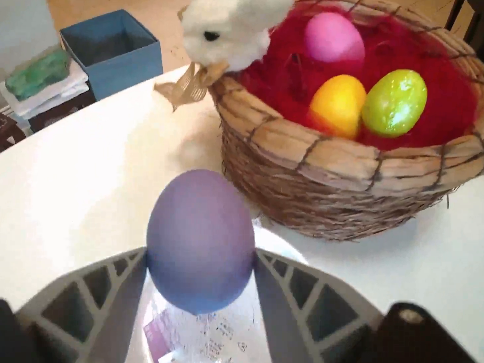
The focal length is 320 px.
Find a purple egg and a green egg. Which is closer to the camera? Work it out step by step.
Purple egg: at (200, 239), depth: about 11.5 cm
Green egg: at (395, 102), depth: about 18.5 cm
Depths: 11.5 < 18.5
Closer: purple egg
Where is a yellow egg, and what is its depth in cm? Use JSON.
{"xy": [339, 100], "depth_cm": 21.1}
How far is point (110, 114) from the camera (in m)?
0.379
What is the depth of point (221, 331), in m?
0.202
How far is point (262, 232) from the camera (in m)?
0.225
